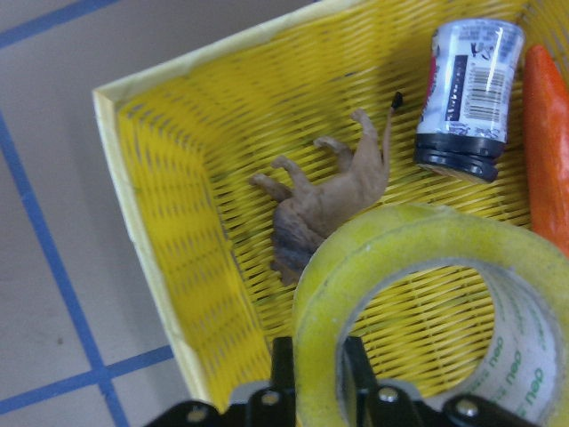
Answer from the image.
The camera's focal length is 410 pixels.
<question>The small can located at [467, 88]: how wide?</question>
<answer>roughly 1.7 inches</answer>
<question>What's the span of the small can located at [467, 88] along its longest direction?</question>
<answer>roughly 3.2 inches</answer>
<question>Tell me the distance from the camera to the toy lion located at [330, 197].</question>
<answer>roughly 9.5 inches</answer>
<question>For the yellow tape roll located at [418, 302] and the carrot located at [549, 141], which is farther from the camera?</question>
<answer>the yellow tape roll</answer>
